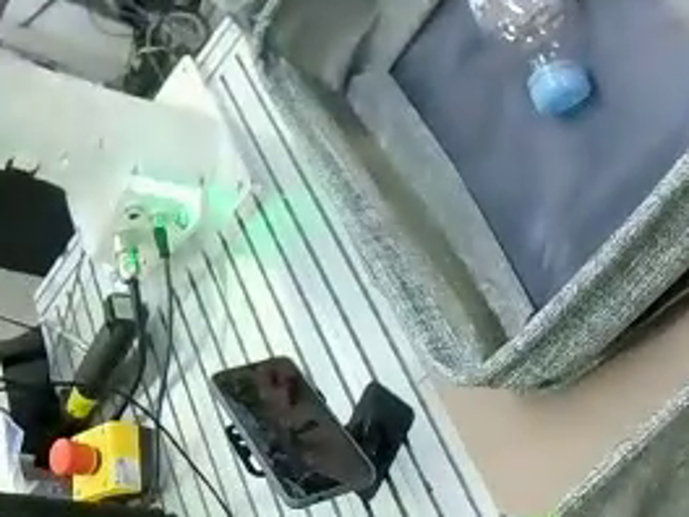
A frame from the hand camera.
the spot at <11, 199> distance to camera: 76.3 inches
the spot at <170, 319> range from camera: 39.2 inches
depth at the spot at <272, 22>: 23.3 inches
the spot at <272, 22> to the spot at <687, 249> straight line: 12.2 inches
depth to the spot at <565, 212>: 19.6 inches
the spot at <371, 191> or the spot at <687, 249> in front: the spot at <687, 249>
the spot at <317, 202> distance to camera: 34.6 inches
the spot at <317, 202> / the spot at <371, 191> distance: 14.0 inches
